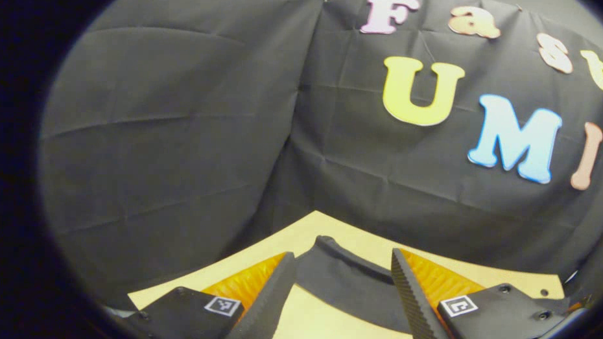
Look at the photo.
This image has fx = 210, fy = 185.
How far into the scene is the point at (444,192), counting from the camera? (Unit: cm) Around 69 cm
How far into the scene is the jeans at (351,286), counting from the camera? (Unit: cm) Around 47 cm
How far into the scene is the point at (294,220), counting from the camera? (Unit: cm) Around 136 cm
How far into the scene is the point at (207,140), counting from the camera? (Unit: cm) Around 93 cm
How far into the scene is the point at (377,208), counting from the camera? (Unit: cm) Around 91 cm
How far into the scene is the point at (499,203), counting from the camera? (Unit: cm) Around 51 cm
